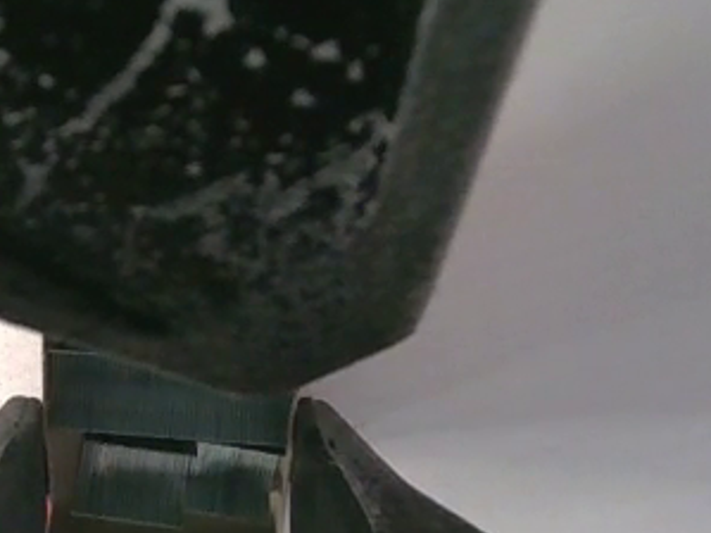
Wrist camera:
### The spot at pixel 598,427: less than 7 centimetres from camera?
Nope.

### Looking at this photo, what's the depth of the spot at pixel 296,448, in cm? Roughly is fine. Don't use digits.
Fourteen centimetres.

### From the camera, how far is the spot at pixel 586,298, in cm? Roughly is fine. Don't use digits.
Fifteen centimetres.

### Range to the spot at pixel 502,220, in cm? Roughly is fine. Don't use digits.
Fourteen centimetres.

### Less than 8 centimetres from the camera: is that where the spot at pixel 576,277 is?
Nope.

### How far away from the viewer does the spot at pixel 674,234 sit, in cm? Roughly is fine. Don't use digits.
Fourteen centimetres.

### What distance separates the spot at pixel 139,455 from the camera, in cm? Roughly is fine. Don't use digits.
Fourteen centimetres.

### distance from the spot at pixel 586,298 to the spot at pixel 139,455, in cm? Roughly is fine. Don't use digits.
Six centimetres.

